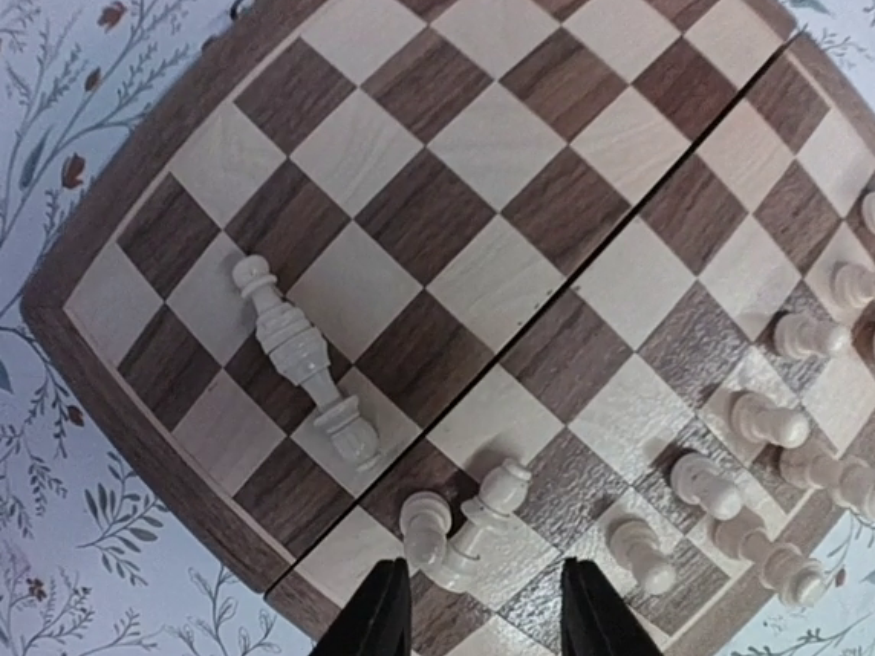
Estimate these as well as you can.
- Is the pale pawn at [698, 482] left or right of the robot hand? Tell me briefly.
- The pale pawn at [698, 482]? right.
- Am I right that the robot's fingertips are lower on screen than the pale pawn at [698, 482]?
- Yes.
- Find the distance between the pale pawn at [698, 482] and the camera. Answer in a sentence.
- Its depth is about 14.3cm.
